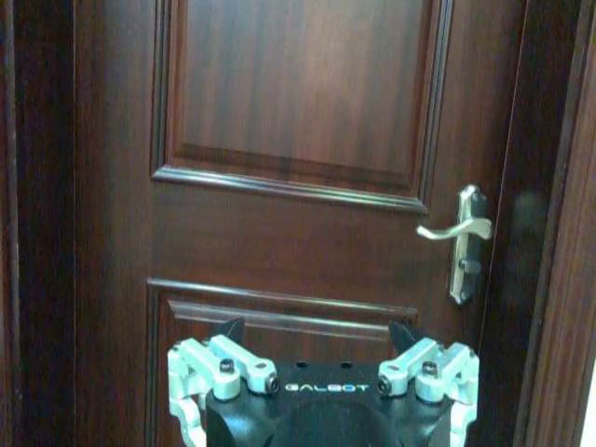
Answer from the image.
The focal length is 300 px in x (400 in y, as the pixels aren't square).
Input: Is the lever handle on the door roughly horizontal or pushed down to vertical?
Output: Roughly horizontal
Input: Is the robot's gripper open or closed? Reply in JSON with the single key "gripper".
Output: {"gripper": "open"}
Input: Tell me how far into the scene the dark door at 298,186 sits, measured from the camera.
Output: 0.468 m.
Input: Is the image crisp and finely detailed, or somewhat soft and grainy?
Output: Somewhat soft and grainy
